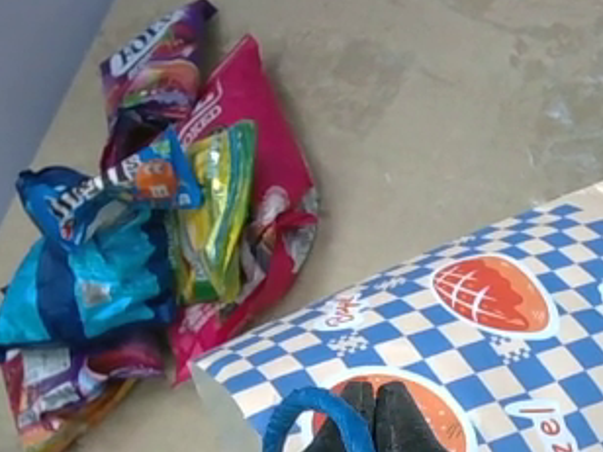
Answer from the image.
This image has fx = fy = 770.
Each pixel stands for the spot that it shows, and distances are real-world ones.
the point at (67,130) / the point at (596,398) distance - 28.0 in.
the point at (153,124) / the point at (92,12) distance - 10.2 in.
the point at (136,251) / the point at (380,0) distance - 11.8 in.
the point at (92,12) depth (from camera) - 35.5 in.
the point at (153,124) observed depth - 28.0 in.
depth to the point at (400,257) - 22.8 in.
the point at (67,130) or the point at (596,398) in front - The point at (596,398).
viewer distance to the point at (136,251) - 24.1 in.
